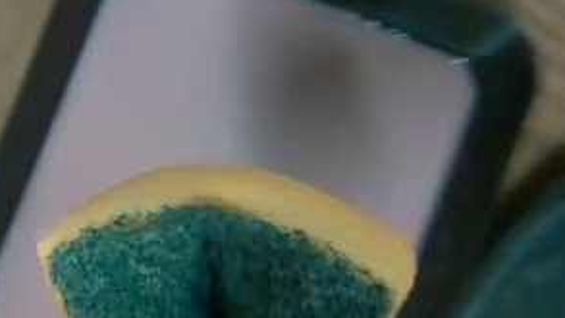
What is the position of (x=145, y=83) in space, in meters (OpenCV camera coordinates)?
(-0.061, -0.033, 0.275)

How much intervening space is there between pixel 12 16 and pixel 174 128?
87 millimetres

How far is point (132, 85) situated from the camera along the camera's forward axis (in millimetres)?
274

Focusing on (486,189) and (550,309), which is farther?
(550,309)

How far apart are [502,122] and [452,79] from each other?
3.4cm

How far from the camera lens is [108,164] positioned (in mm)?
269

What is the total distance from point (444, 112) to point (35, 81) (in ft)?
0.584

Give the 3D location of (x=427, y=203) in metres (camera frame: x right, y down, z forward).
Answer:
(0.063, 0.021, 0.291)

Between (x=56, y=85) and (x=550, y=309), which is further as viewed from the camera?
(x=550, y=309)

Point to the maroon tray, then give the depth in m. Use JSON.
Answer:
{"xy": [247, 83], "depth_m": 0.283}

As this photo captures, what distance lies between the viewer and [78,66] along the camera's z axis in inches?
10.62

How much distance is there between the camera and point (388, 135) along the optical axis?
291mm

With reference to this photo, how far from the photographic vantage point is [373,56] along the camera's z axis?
0.961 feet

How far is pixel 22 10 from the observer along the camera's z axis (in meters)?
0.270

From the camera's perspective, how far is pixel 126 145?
0.271 metres

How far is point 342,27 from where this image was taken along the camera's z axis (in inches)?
11.49
